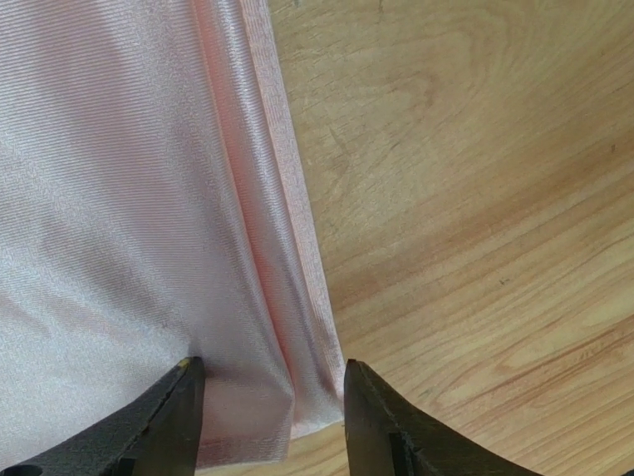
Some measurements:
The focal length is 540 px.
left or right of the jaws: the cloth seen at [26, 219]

left

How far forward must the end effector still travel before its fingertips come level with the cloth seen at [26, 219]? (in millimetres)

18

